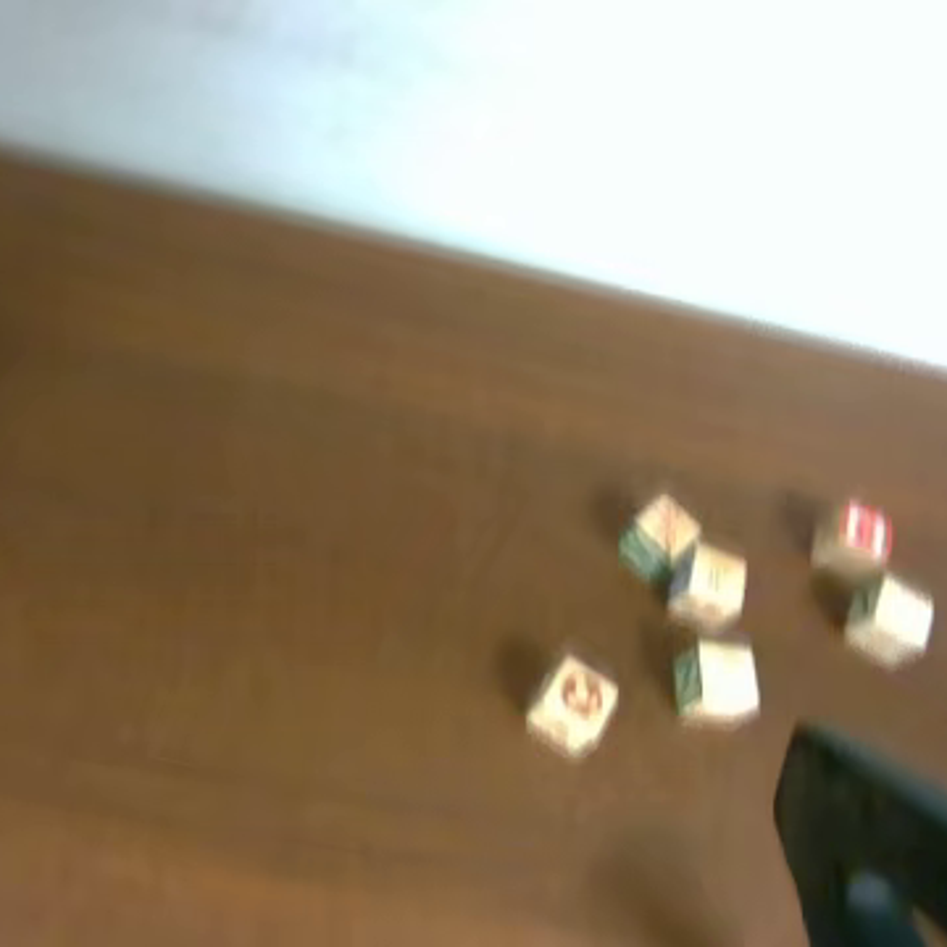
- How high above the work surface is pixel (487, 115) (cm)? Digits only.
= 10.2
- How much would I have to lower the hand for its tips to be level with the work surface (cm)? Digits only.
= 31.9
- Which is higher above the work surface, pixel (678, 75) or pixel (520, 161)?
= pixel (678, 75)
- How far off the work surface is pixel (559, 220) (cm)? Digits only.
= 3.9
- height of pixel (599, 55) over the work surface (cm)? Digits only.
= 15.6
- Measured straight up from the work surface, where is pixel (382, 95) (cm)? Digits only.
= 9.8
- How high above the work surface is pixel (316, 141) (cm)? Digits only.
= 5.3
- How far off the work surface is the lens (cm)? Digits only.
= 41.6
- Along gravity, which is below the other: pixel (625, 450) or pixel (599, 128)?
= pixel (625, 450)
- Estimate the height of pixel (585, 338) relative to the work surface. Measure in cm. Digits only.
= 0.0
